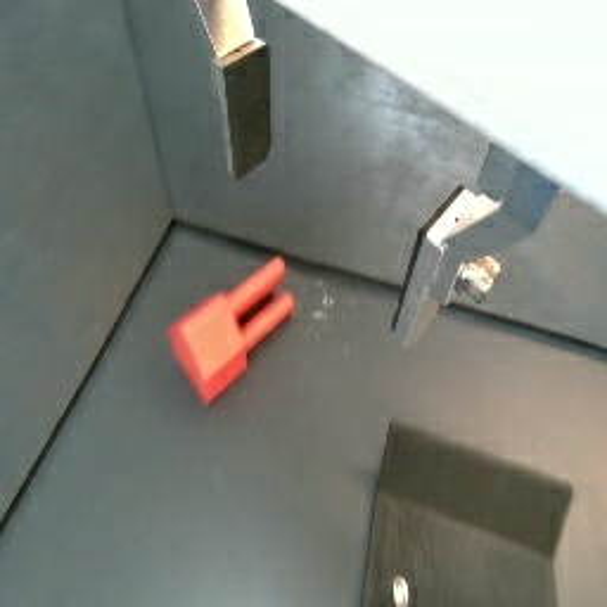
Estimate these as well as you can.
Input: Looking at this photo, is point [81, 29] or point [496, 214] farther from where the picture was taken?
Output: point [81, 29]
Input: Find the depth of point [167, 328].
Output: 34 centimeters
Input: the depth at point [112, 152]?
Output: 36 centimeters
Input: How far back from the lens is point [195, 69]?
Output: 38 centimeters
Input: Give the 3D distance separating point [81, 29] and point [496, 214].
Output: 41 centimeters
